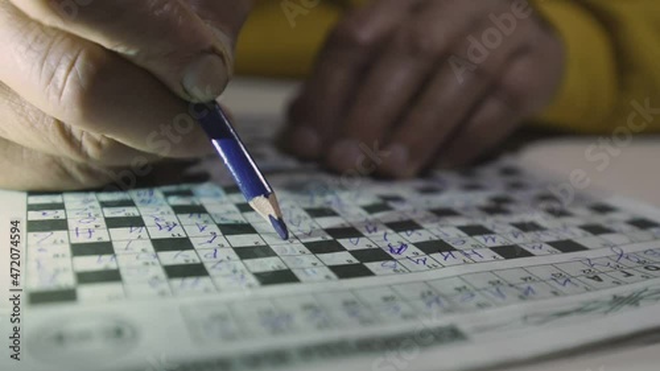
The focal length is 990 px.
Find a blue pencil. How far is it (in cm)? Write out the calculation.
Location: (240, 165)
Edge pixels: (202, 103), (287, 238)
Apparent span = sqrt((287 - 202)^2 + (238 - 103)^2) = 160 px
Real span ≈ 3.9 cm
Depth = focal length * real span / apparent span = 990 * 3.9 / 160 = 24.1 cm
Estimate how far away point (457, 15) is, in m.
0.341
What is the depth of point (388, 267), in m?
0.226
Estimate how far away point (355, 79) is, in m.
0.335
